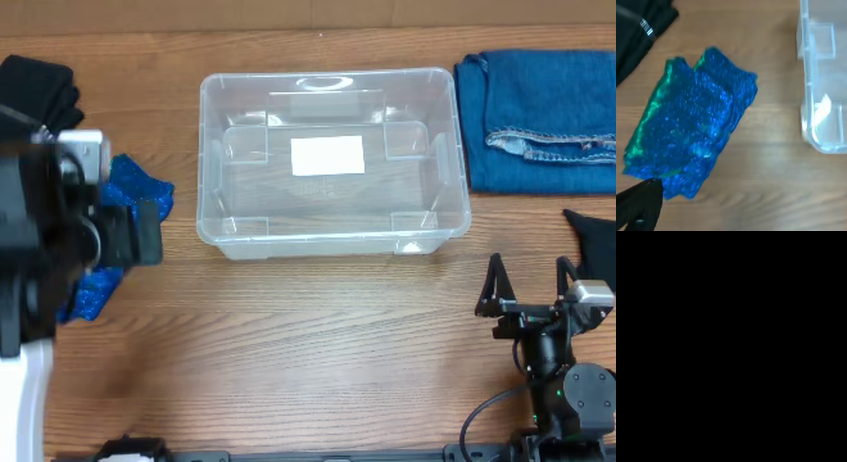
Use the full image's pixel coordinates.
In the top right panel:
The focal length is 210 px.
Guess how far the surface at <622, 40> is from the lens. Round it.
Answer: 41 centimetres
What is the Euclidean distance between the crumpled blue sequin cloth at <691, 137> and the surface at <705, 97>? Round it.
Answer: 7 centimetres
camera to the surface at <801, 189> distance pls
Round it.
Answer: 35 centimetres
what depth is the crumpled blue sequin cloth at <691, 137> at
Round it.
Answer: 34 centimetres
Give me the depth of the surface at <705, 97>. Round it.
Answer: 35 centimetres
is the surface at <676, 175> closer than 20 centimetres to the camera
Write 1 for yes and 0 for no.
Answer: 0
